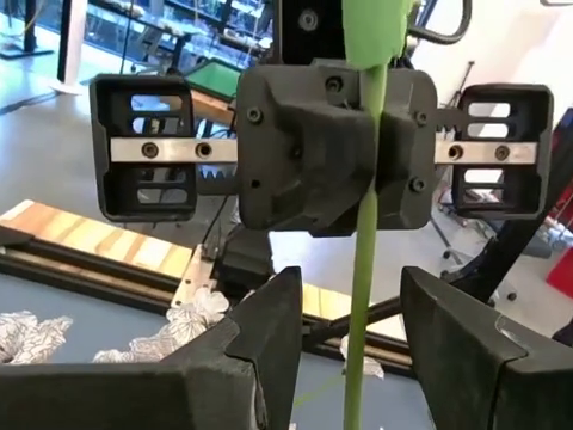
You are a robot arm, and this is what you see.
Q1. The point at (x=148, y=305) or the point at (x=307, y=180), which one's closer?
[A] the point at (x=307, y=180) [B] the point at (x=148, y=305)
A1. A

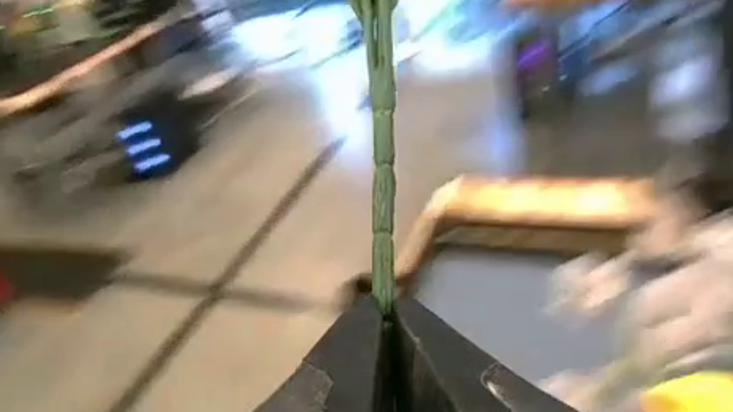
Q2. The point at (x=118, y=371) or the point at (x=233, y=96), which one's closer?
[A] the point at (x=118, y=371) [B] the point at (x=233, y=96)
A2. A

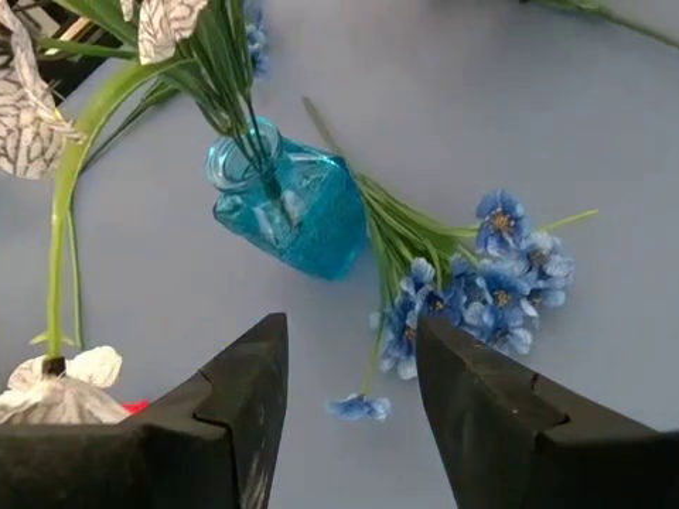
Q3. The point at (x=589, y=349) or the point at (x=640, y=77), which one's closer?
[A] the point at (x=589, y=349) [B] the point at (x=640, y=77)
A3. A

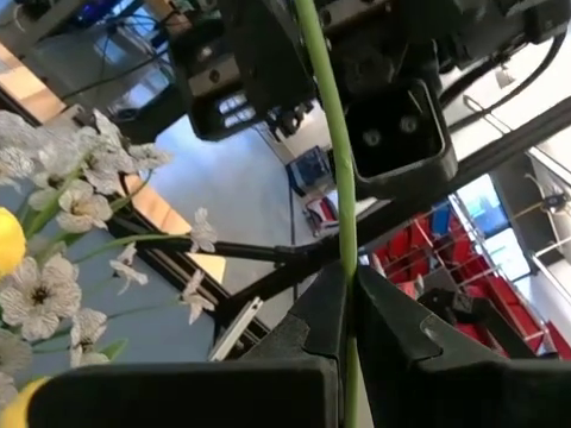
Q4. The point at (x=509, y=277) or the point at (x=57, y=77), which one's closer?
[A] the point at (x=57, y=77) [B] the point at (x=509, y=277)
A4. A

